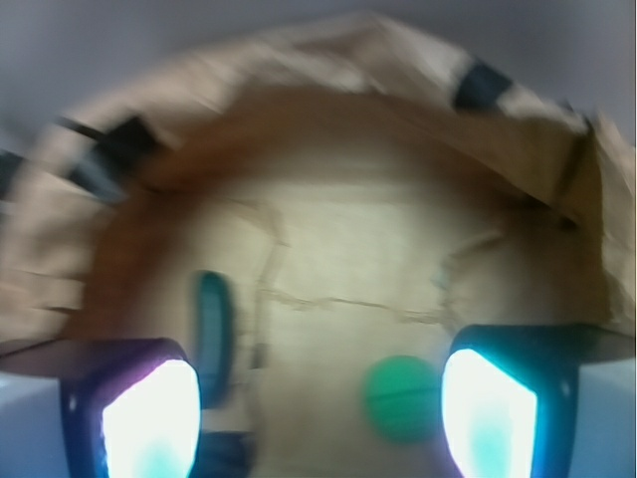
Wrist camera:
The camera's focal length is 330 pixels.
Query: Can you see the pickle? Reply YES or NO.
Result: YES.
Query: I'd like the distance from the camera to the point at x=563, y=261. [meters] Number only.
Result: 0.16
